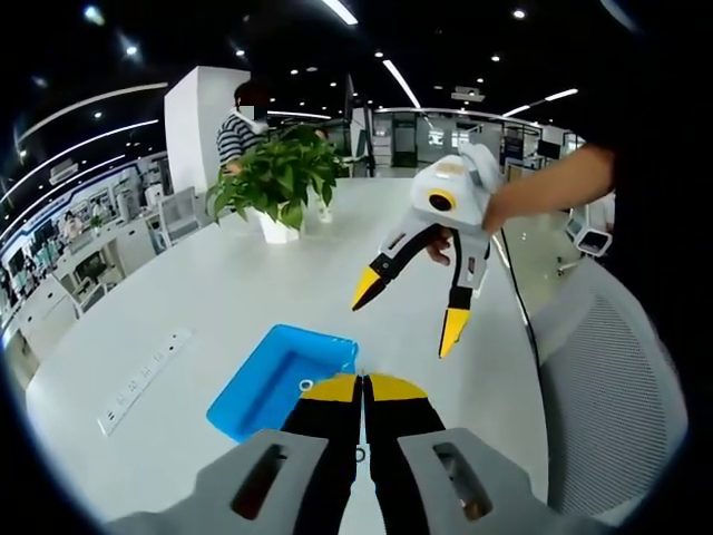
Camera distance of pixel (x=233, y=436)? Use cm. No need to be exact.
17 centimeters

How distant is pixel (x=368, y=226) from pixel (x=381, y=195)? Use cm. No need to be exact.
46 centimeters

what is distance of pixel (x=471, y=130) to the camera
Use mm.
4760 millimeters

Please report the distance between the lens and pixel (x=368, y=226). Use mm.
763 millimeters

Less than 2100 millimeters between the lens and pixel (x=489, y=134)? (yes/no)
no

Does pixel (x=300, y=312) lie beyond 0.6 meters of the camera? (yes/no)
no

